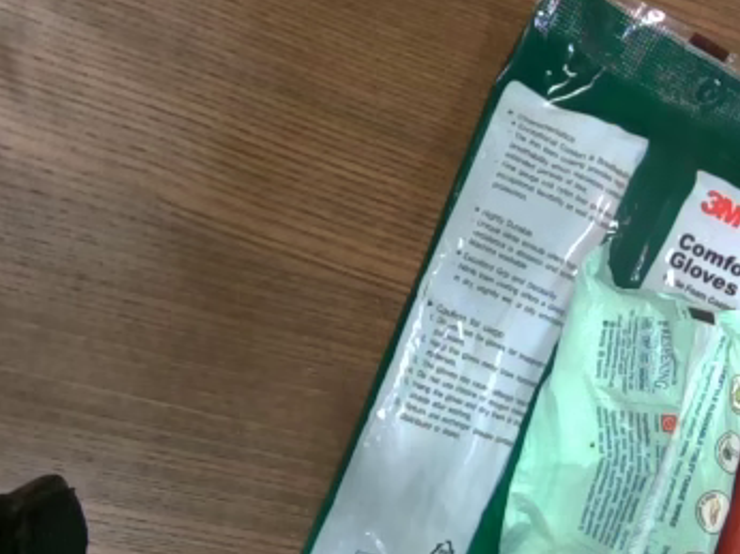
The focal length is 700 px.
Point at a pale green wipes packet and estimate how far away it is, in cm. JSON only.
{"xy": [619, 499], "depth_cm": 19.8}
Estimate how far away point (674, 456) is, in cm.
21.2
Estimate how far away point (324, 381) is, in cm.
22.8
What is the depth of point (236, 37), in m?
0.22
